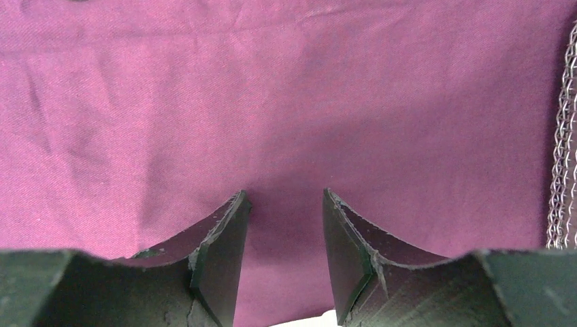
Q1. Does the point at (102,125) fall at a range of less than 25 cm from the camera?
1) Yes
2) No
A1. 1) Yes

Q2. Give me the range from the camera to the point at (444,125).
1) 15.0 cm
2) 7.4 cm
A2. 1) 15.0 cm

Q3. Measured from the camera, is the point at (482,147) farther than the point at (141,83)?
1) No
2) Yes
A3. 2) Yes

Q4. how far away is the point at (571,191) from the point at (444,125)
1) 4.3 cm
2) 7.4 cm
A4. 2) 7.4 cm

Q5. What's the depth to the point at (571,191)?
1) 9.4 cm
2) 15.0 cm
A5. 2) 15.0 cm

Q6. please estimate depth for the point at (45,111)
1) 26.7 cm
2) 12.9 cm
A6. 2) 12.9 cm

Q7. How far is it from the point at (482,147) over to the point at (102,125)?
1) 10.3 cm
2) 19.0 cm
A7. 2) 19.0 cm

Q8. Tell me how far into the scene the point at (107,173) sits, measured from the camera.
1) 63.8 cm
2) 13.9 cm
3) 29.8 cm
4) 6.5 cm
A8. 2) 13.9 cm

